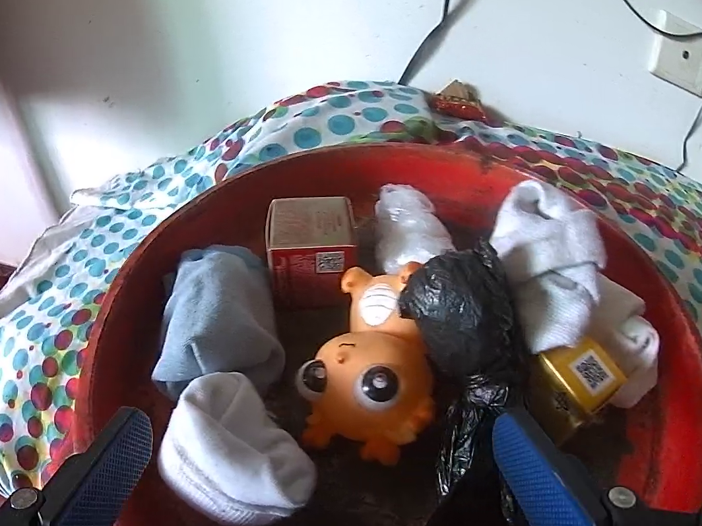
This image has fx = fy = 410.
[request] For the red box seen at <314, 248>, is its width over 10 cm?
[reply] nope
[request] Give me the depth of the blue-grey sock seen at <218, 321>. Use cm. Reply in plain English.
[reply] Measured from the camera, the blue-grey sock seen at <218, 321> is 16.3 cm away.
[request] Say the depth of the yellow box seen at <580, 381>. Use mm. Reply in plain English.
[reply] The yellow box seen at <580, 381> appears at a camera distance of 132 mm.
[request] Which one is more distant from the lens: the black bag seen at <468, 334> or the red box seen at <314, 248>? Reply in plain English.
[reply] Checking the black bag seen at <468, 334> against the red box seen at <314, 248>, the farther from the camera turns out to be the red box.
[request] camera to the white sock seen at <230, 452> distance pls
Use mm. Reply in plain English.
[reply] The depth of the white sock seen at <230, 452> is 120 mm.
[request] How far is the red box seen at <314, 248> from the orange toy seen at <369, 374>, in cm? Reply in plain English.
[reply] Going straight from the red box seen at <314, 248> to the orange toy seen at <369, 374> covers 7.3 cm.
